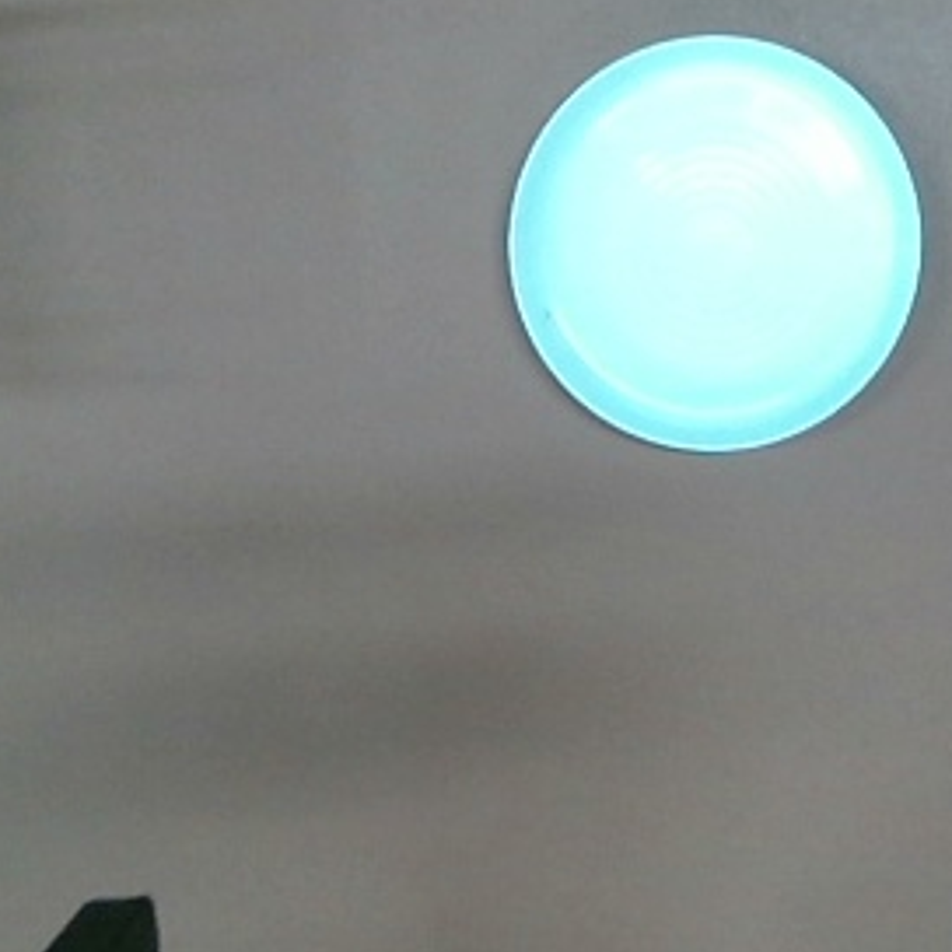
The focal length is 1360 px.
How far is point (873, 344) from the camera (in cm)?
62.3
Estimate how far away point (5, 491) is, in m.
0.642
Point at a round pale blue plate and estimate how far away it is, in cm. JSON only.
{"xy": [715, 218], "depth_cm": 62.2}
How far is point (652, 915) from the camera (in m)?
0.669
